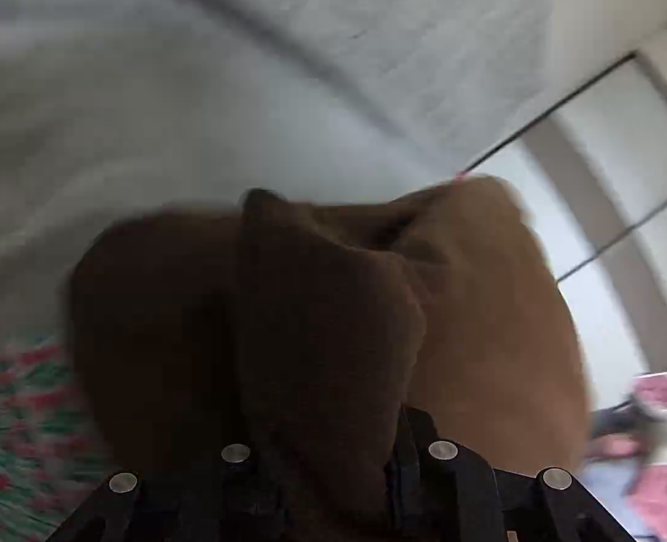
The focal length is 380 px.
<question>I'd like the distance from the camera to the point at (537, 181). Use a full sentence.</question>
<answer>The point at (537, 181) has a depth from the camera of 178.7 centimetres.</answer>
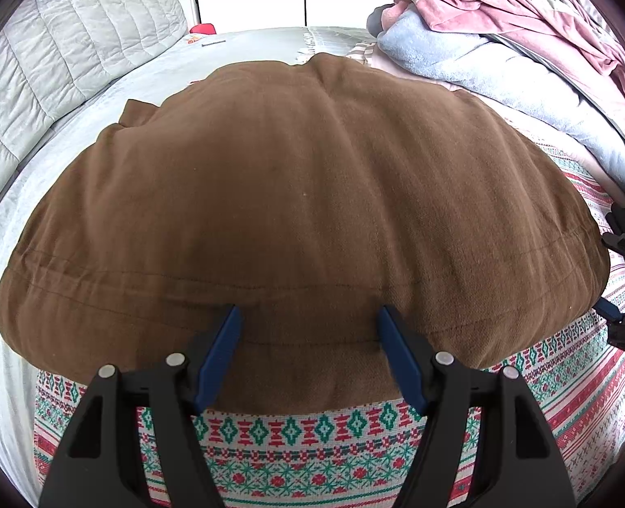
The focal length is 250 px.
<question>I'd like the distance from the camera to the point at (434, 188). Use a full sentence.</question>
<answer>The point at (434, 188) has a depth from the camera of 13.1 centimetres.</answer>
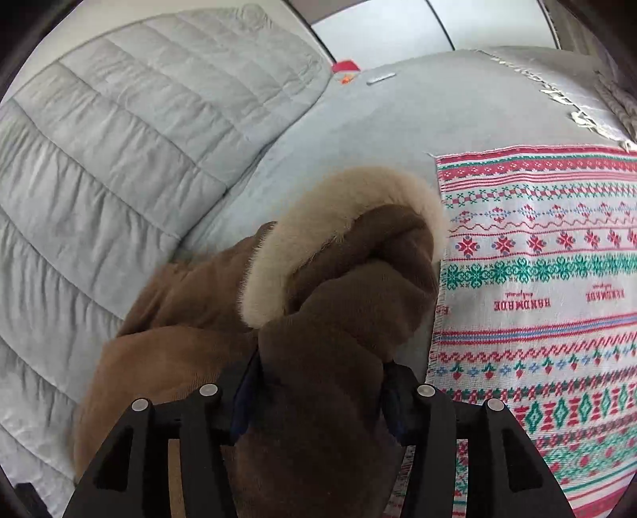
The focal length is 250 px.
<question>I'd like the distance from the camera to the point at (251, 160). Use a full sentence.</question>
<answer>The point at (251, 160) has a depth from the camera of 43.6 centimetres.</answer>
